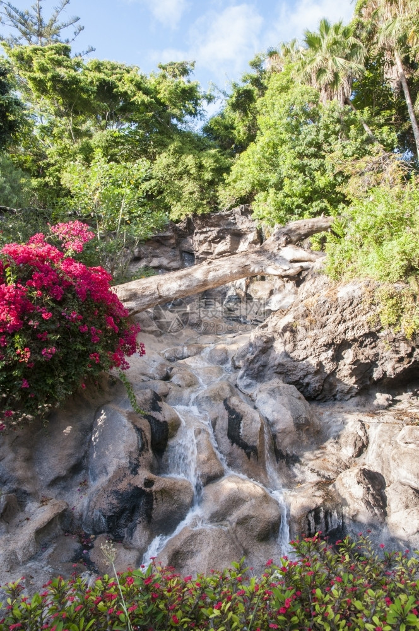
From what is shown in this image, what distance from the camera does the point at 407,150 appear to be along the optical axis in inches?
773

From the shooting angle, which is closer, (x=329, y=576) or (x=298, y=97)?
(x=329, y=576)

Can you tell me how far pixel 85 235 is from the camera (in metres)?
7.48

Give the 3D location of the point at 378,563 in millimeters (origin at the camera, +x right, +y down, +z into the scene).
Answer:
(1682, 2468, 3689)

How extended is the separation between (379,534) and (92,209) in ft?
40.2

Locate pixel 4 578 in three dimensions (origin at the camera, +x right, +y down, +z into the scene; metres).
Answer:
(-2.52, 3.23, 4.55)

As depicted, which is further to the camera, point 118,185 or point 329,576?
point 118,185

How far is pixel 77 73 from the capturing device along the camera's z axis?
57.9 ft

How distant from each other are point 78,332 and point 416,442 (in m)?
6.21

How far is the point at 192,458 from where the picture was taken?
6.67 meters

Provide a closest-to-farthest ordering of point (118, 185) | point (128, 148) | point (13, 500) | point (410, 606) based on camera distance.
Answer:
1. point (410, 606)
2. point (13, 500)
3. point (118, 185)
4. point (128, 148)

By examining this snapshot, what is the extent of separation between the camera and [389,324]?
25.9ft

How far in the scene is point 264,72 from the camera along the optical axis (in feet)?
76.3

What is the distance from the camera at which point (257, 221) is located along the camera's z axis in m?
17.4

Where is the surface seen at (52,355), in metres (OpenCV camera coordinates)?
(-2.48, 0.63, 5.85)

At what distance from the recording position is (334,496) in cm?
612

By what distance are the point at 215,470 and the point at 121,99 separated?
20231 mm

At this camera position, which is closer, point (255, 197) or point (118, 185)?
point (118, 185)

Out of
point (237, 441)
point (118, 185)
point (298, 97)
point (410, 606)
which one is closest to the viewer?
point (410, 606)

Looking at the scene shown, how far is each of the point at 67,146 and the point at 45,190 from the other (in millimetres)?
3199

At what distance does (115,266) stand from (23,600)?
1106 centimetres

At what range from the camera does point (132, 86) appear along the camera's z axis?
63.6 ft

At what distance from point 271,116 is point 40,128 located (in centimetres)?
1156
